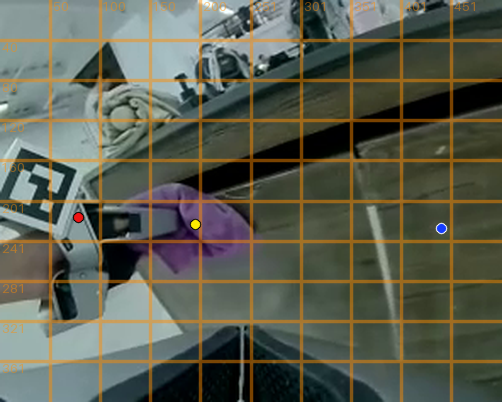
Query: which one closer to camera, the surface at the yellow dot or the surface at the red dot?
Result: surface at the red dot
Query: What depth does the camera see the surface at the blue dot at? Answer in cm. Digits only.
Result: 23.3
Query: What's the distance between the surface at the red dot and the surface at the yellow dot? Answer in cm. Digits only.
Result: 12.7
